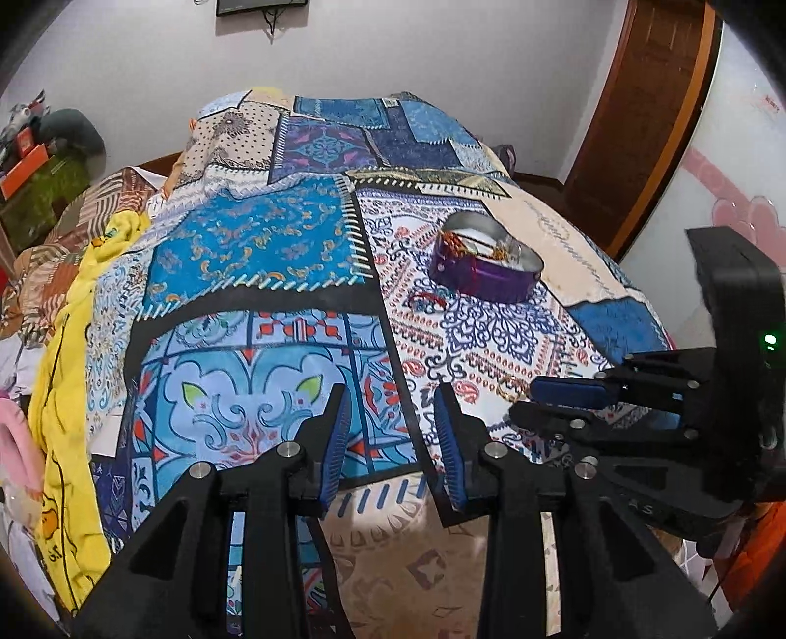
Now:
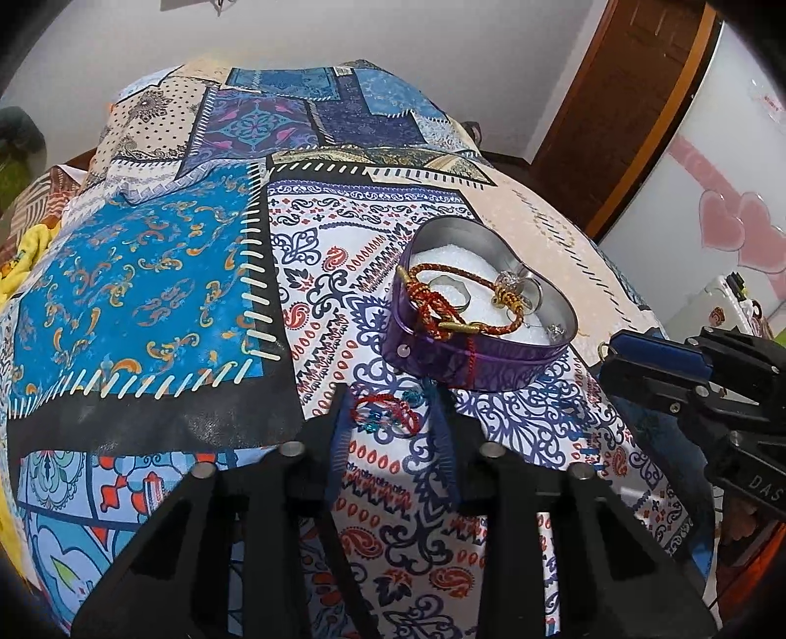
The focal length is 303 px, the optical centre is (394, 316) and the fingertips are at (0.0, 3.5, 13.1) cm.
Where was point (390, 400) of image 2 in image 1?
[433, 295]
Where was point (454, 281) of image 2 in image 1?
[469, 243]
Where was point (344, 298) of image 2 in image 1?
[408, 250]
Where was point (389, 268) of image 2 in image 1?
[433, 239]
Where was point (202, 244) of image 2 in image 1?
[313, 222]
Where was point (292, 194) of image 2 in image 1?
[372, 197]
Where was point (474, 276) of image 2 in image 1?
[481, 242]
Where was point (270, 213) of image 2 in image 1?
[360, 207]
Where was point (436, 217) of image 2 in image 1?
[460, 211]
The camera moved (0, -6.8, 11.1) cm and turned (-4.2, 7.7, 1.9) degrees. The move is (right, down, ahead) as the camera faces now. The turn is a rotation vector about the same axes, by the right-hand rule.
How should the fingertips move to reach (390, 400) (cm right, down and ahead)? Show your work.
Same point in image 1: (433, 295)
Lens distortion: small
Without the rotation = (433, 295) rotated by (4.2, -7.7, -1.9) degrees = (391, 272)
Parallax in y = 272 - 400 = -128 px
Pixels from centre = 272 - 316 = -44 px
Depth = (focal length * move down - pixels from centre * move ahead) / parallax = (303 * (-6.8) - (-44) * 11.1) / (-128) = (-2060.4 - (-488.4)) / (-128) = -1572 / (-128) = 12.3 cm
Right of the camera = (x - centre x) * depth / focal length = (390 - 394) * 12.3 / 303 = -0.2 cm
Down from the camera = (y - centre y) * depth / focal length = (400 - 316) * 12.3 / 303 = 3.4 cm
Offset = (right, down, depth) - fingertips = (-0.2, 3.4, 12.3) - (0.0, 3.5, 13.1) = (-0.2, -0.1, -0.8) cm
Between the fingers? yes
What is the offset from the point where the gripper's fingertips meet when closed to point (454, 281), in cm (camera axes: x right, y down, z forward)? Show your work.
Same point in image 1: (469, 243)
Lens distortion: too large to triangulate
Depth ~ 14.6 cm
Right of the camera = (x - centre x) * depth / focal length = (454 - 394) * 14.6 / 303 = 2.9 cm
Down from the camera = (y - centre y) * depth / focal length = (281 - 316) * 14.6 / 303 = -1.7 cm
Offset = (right, down, depth) - fingertips = (2.9, -1.7, 14.6) - (0.0, 3.5, 13.1) = (2.9, -5.2, 1.5) cm
Between the fingers? no
